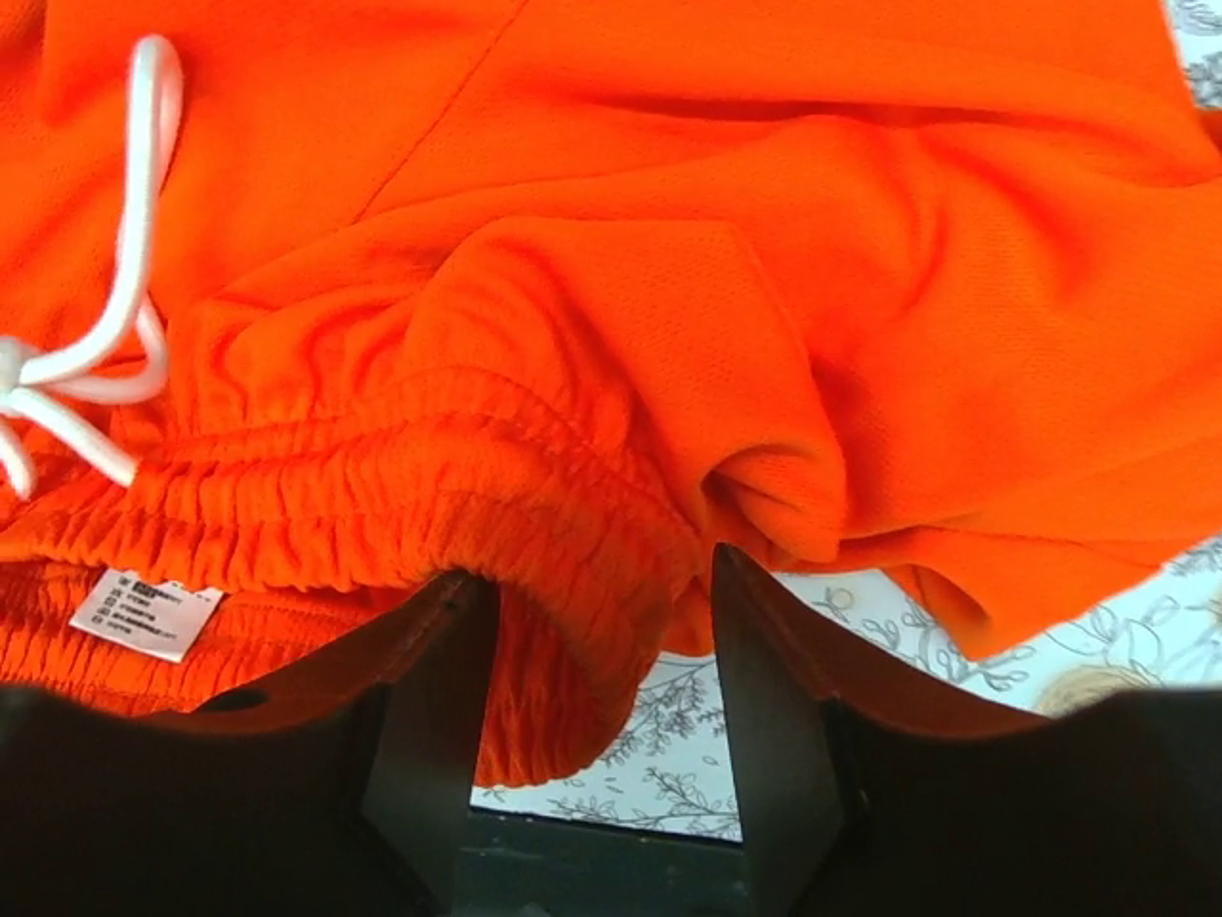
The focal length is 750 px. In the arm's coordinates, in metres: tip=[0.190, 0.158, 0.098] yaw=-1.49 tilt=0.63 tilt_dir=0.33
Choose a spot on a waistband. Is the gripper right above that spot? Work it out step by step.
Waistband: at (575, 554)
Going straight down, the gripper lands at: (605, 562)
Gap right in the image ≈ -0.005 m
Gap up in the image ≈ 0.002 m
Image right, in the arm's axes = (cos(yaw), sin(yaw)) = (cos(-1.49), sin(-1.49)) = (0.081, -0.997)
Image up, in the arm's axes = (-sin(yaw), cos(yaw)) = (0.997, 0.081)
Move = gap right × image right + gap up × image up = -0.005 × (0.081, -0.997) + 0.002 × (0.997, 0.081) = (0.002, 0.005) m
New position = tip + move = (0.190, 0.158) + (0.002, 0.005) = (0.192, 0.163) m
Length of the move = √(0.002² + 0.005²) = 0.005 m
Lined up (within 0.02 m)? 0.005 < 0.02, so yes
